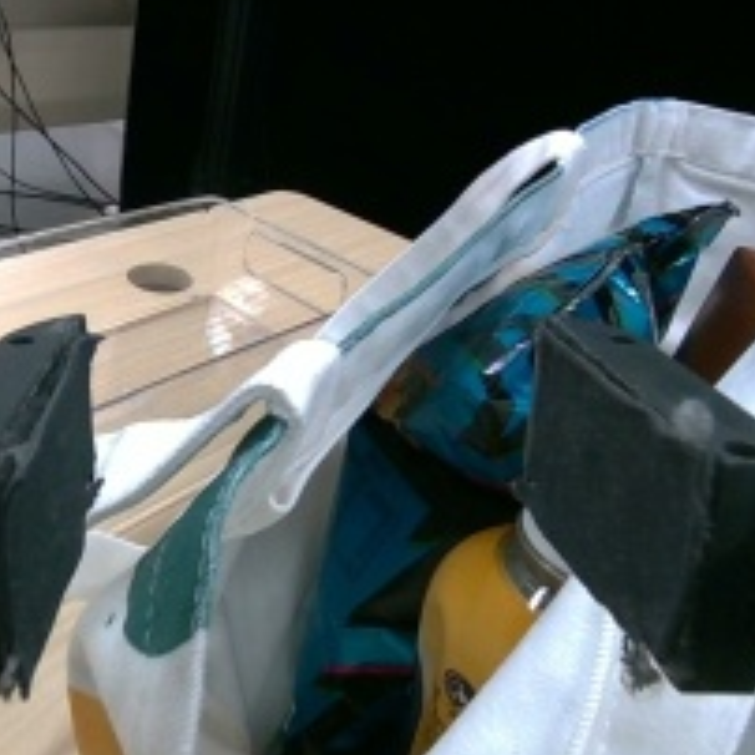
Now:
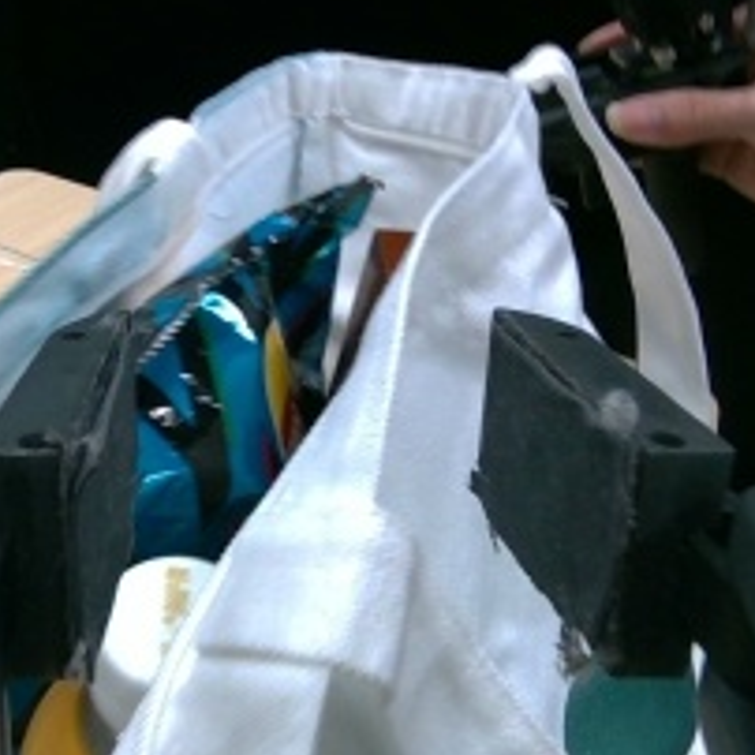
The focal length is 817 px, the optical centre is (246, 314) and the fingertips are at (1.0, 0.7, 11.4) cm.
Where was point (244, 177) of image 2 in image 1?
[586, 198]
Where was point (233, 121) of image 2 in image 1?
[596, 145]
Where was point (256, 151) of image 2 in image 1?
[599, 177]
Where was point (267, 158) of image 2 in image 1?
[604, 186]
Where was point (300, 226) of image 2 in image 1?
[671, 233]
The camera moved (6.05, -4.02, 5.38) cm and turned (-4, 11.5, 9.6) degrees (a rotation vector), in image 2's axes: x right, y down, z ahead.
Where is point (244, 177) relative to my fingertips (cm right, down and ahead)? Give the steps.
Match in image 1: (586, 198)
Lens distortion: small
Corrected for the turn = (586, 198) rotated by (4, -11.5, -9.6) degrees = (383, 108)
Parallax in x = 383 − 244 = 139 px
Pixels from centre = 383 − 246 = 137 px
Depth = (focal length × move right − pixels from centre × move ahead) ÷ parallax = (817 × 6.05 − 137 × 5.38) ÷ 139 = (4942.85 − 737.06) ÷ 139 = 4205.79 ÷ 139 = 30.3 cm
Right of the camera = (x − centre x) × depth ÷ focal length = (244 − 246) × 30.3 ÷ 817 = -0.1 cm
Down from the camera = (y − centre y) × depth ÷ focal length = (177 − 314) × 30.3 ÷ 817 = -5.1 cm
From the fingertips = (right, down, depth) − fingertips = (-0.1, -5.1, 30.3) − (1.0, 0.7, 11.4) = (-1.1, -5.8, 18.9) cm
Between the fingers? no
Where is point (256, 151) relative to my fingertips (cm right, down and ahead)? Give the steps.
Match in image 1: (599, 177)
Lens distortion: small
Corrected for the turn = (599, 177) rotated by (4, -11.5, -9.6) degrees = (392, 86)
Parallax in x = 392 − 256 = 136 px
Pixels from centre = 392 − 246 = 146 px
Depth = (focal length × move right − pixels from centre × move ahead) ÷ parallax = (817 × 6.05 − 146 × 5.38) ÷ 136 = (4942.85 − 785.48) ÷ 136 = 4157.37 ÷ 136 = 30.6 cm
Right of the camera = (x − centre x) × depth ÷ focal length = (256 − 246) × 30.6 ÷ 817 = 0.4 cm
Down from the camera = (y − centre y) × depth ÷ focal length = (151 − 314) × 30.6 ÷ 817 = -6.1 cm
From the fingertips = (right, down, depth) − fingertips = (0.4, -6.1, 30.6) − (1.0, 0.7, 11.4) = (-0.6, -6.8, 19.2) cm
Between the fingers? no
